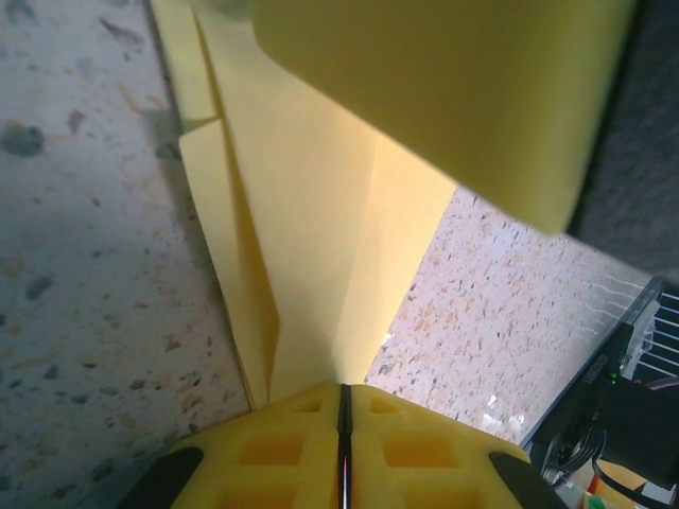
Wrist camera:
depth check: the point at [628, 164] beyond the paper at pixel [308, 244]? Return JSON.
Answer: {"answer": false}
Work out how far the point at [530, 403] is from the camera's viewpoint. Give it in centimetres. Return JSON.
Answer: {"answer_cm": 23.1}
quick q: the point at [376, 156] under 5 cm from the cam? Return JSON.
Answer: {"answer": false}
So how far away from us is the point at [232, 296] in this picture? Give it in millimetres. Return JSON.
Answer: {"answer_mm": 65}
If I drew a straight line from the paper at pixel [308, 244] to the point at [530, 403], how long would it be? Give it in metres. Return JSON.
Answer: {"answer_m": 0.213}
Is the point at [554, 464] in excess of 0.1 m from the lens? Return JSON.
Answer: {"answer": true}
